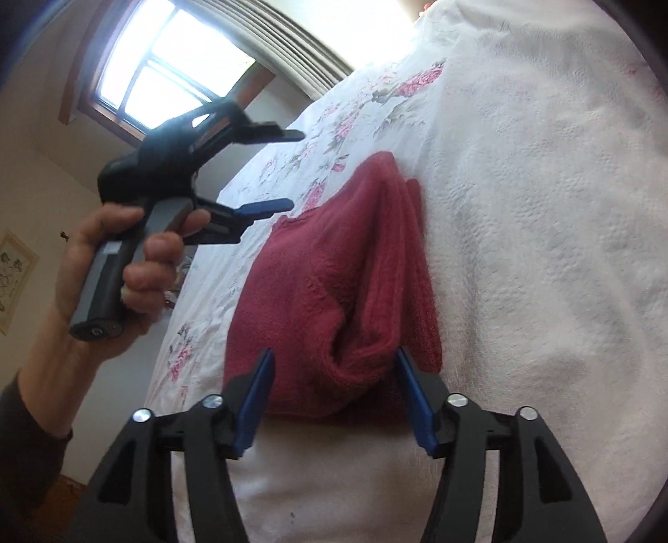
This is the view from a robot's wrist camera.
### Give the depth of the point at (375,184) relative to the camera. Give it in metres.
0.208 metres

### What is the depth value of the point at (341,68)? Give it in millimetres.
1155 millimetres

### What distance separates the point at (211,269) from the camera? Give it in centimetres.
82.2 centimetres

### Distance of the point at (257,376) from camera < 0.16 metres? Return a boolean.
true

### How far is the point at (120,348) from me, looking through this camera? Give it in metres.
0.128 metres

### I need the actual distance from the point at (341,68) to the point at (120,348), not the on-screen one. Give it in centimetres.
172.3 centimetres

